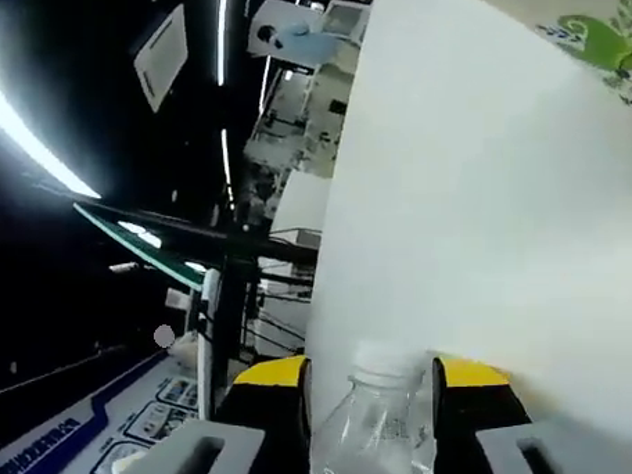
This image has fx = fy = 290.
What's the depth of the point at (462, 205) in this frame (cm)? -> 13.6 centimetres
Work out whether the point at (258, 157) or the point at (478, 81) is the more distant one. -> The point at (258, 157)
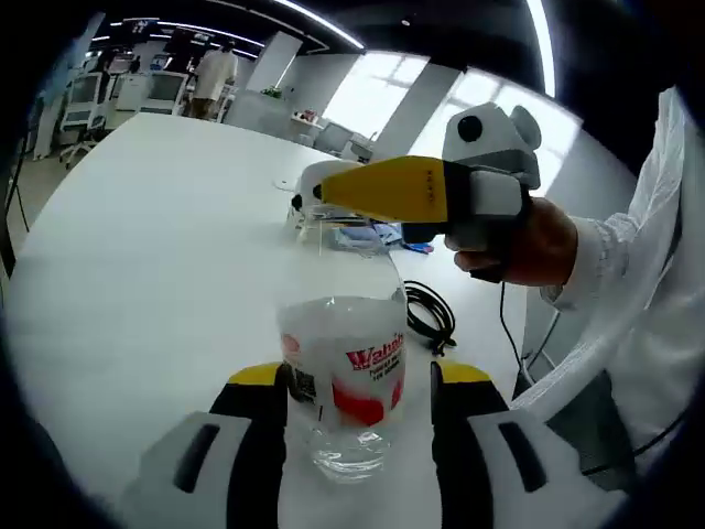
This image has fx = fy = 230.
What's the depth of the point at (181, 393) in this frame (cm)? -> 10.0 centimetres
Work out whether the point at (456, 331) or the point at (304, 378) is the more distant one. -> The point at (456, 331)
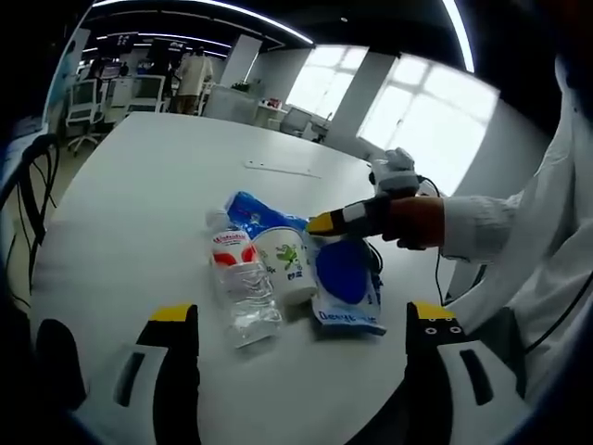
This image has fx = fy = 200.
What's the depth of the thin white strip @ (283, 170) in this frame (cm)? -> 59.4 centimetres
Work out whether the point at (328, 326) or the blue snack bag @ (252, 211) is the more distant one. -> The blue snack bag @ (252, 211)
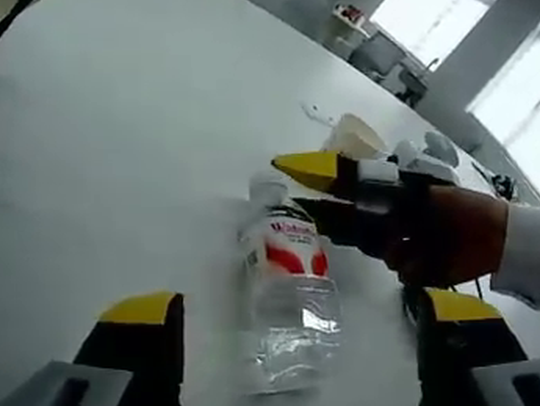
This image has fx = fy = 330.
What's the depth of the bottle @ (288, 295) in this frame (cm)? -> 19.6 centimetres
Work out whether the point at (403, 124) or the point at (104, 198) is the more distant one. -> The point at (403, 124)
